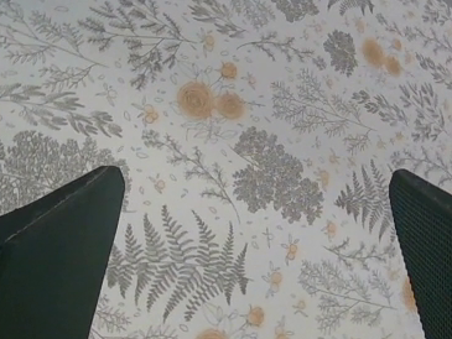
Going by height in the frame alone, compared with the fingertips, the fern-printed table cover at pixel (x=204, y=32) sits higher.
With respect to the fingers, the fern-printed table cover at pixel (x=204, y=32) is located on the left.
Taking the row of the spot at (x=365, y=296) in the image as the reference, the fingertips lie above it.
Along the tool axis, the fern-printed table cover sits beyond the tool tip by 32 centimetres.
